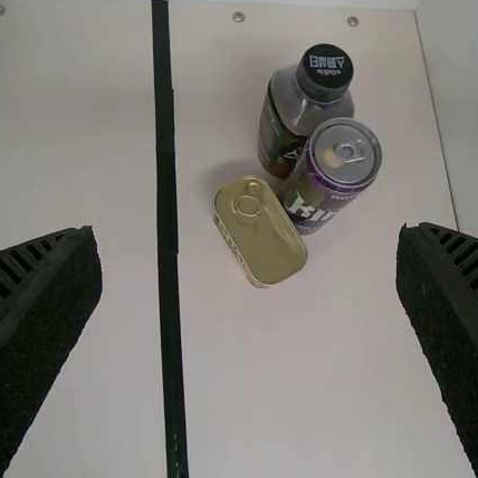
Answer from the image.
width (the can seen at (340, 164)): 51 mm
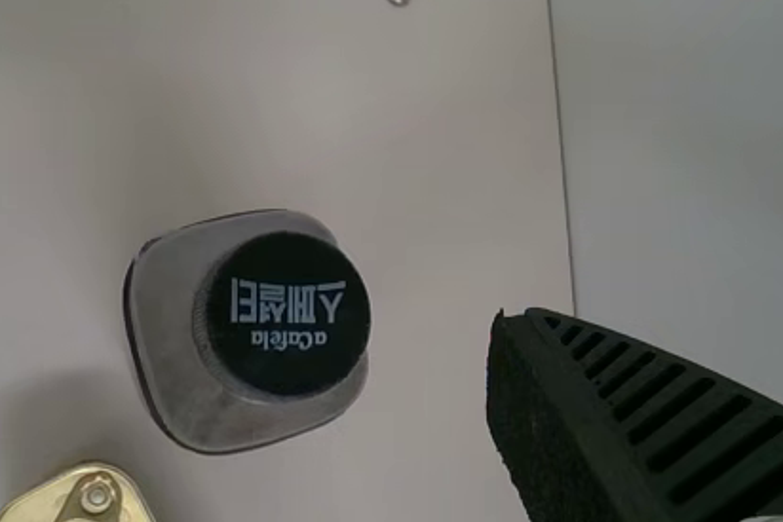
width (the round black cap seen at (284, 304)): 38 mm
